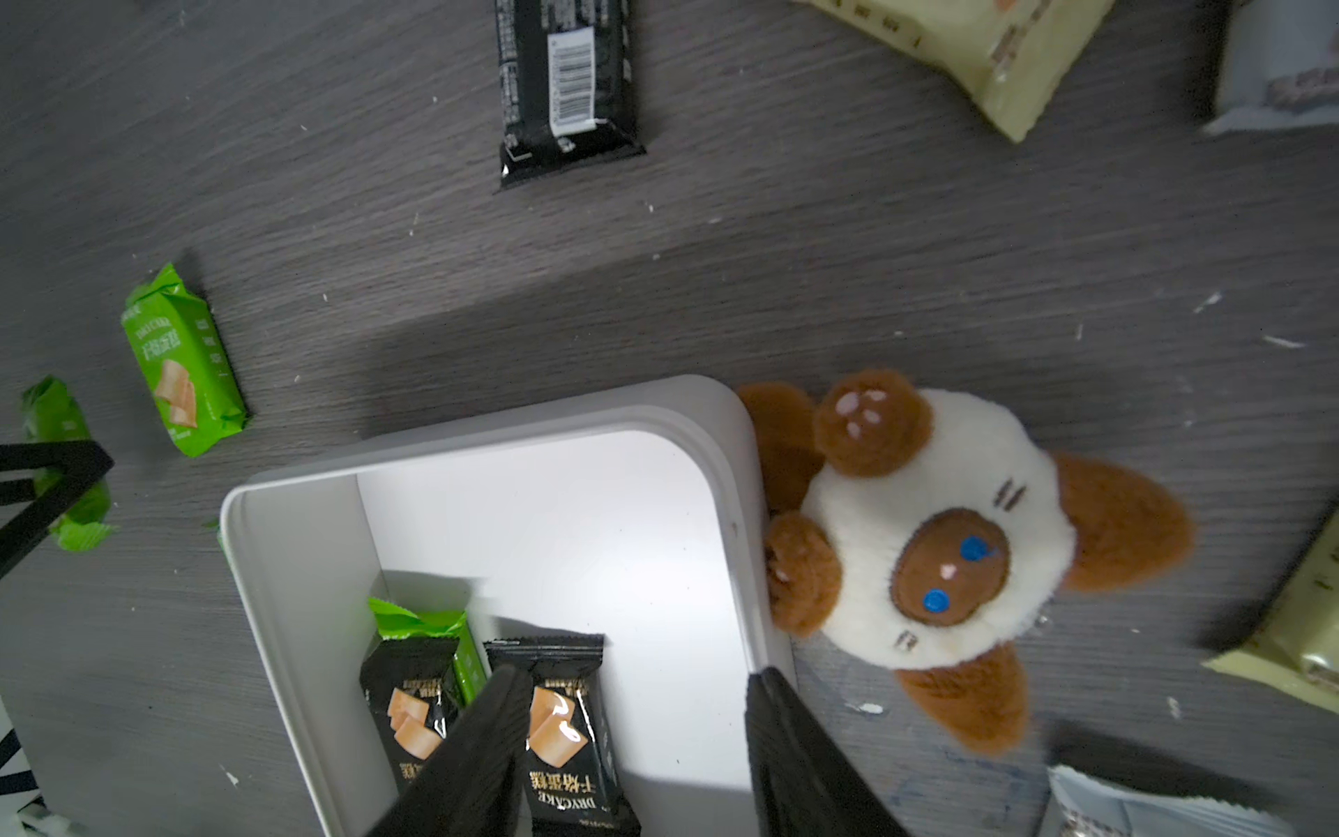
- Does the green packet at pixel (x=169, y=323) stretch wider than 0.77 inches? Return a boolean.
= True
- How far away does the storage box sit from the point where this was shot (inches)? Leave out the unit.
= 7.3
